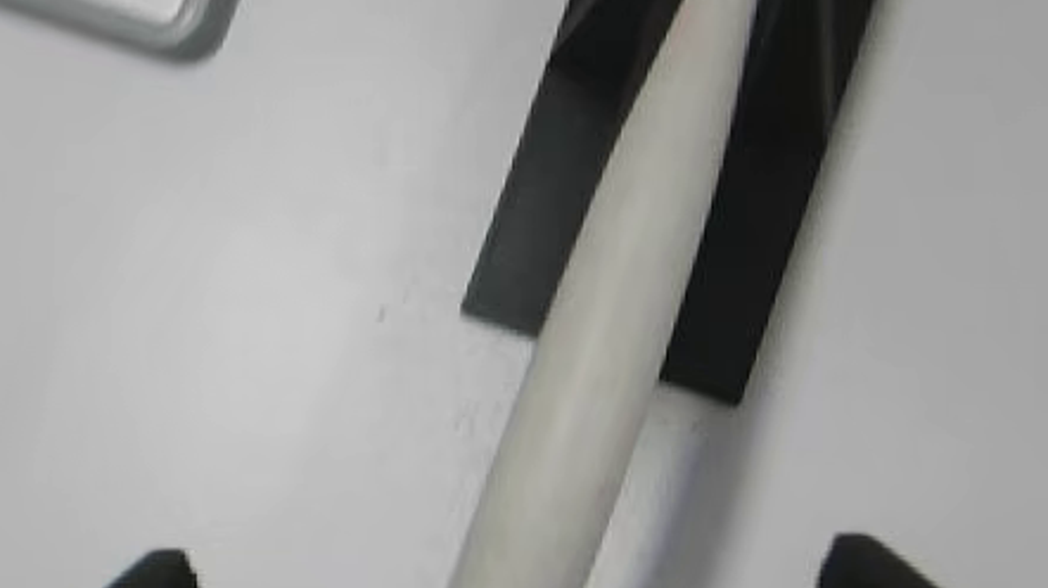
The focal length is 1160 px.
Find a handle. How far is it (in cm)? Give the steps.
Location: (596, 366)
Edge pixels: (556, 297), (669, 338)
Apparent span = sqrt((669 - 556)^2 + (338 - 297)^2) = 120 px
True span ≈ 1.8 cm
Distance from the camera = focal length * true span / apparent span = 1160 * 1.8 / 120 = 17.4 cm
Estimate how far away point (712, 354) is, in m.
0.305
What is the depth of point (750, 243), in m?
0.307
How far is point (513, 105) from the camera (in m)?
0.317
